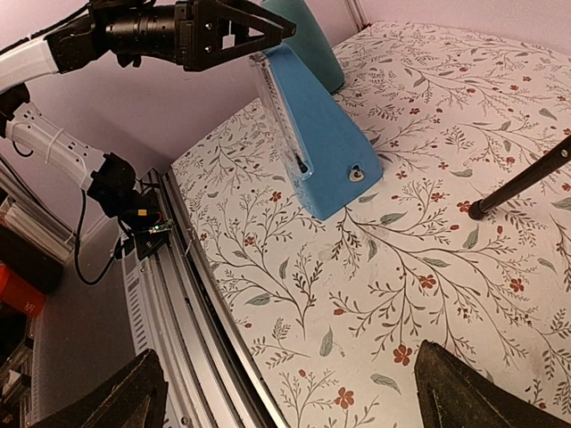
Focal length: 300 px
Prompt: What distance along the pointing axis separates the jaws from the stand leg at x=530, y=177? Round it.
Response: 10 cm

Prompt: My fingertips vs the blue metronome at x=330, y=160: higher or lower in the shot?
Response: lower

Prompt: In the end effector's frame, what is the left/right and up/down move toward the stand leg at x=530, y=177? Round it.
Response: 17 cm to the right, 4 cm up

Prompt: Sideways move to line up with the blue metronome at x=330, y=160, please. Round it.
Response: 5 cm to the right

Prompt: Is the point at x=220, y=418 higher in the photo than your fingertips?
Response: no

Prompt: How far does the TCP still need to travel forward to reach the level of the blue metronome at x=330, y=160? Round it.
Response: 26 cm

